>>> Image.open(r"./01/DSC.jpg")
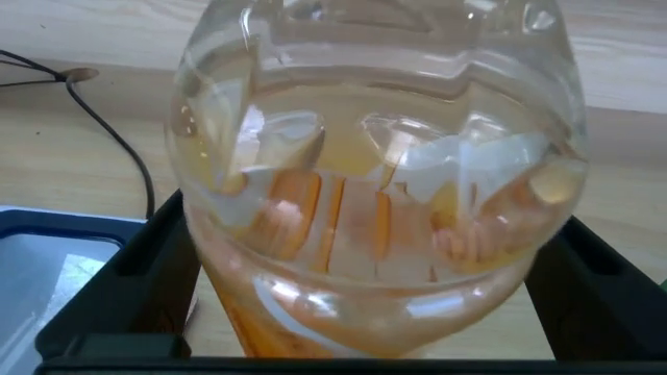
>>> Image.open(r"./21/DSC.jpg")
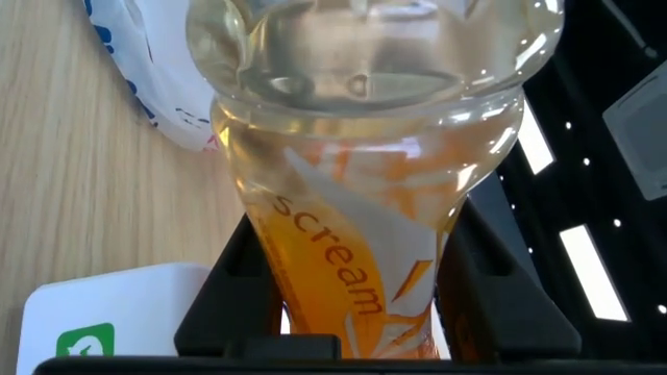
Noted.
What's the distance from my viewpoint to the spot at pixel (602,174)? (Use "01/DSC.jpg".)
13.8 inches
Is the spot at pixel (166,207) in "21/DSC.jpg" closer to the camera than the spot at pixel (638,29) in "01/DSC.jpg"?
yes
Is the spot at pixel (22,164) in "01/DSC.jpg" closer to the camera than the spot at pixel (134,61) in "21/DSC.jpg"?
no
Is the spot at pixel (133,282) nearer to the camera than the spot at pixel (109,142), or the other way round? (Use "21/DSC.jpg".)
the spot at pixel (133,282)
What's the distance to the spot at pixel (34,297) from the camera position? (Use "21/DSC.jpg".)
4.3 inches
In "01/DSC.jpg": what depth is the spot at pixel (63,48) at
18.5 inches
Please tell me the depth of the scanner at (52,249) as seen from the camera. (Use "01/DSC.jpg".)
6.2 inches
